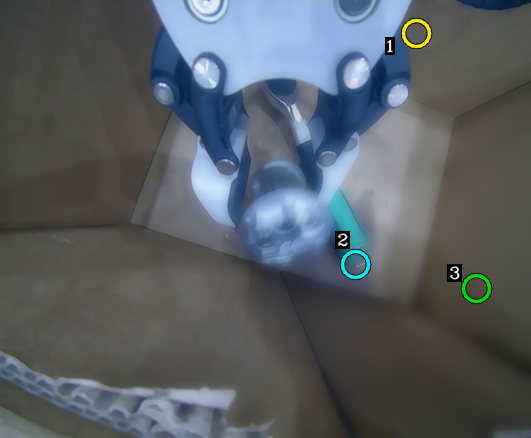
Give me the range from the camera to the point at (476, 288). about 14.6cm
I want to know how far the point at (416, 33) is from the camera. about 14.9cm
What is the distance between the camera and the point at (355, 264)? about 17.5cm
